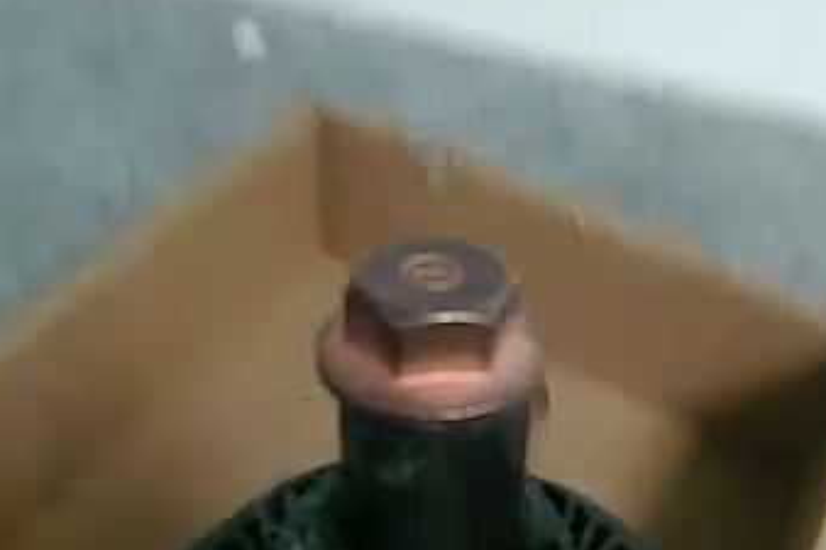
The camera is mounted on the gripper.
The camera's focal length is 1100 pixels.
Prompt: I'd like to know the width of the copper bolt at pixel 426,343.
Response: Approximately 0.018 metres

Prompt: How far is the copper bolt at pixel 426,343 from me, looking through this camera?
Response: Approximately 0.093 metres

